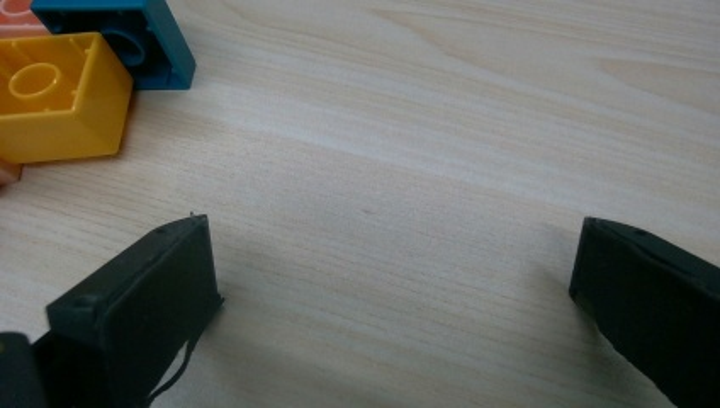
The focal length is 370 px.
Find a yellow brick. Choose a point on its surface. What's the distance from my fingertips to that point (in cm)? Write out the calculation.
Where the fingertips would meet: pixel (388, 225), depth: about 11.2 cm
Yellow brick: pixel (58, 97), depth: about 10.1 cm
Ahead = object depth - fingertip depth = 10.1 - 11.2 = -1.1 cm
Right of the fingertips: about -9.1 cm
Down from the fingertips: about -3.6 cm
Straight-line distance = sqrt(ahead^2 + right^2 + down^2) = sqrt((-1.1)^2 + (-9.1)^2 + (-3.6)^2) = 9.8 cm
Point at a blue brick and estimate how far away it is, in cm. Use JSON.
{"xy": [145, 43], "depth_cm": 11.5}
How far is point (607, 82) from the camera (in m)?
0.130
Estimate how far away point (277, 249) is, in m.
0.102
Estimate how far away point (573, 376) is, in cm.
8.7
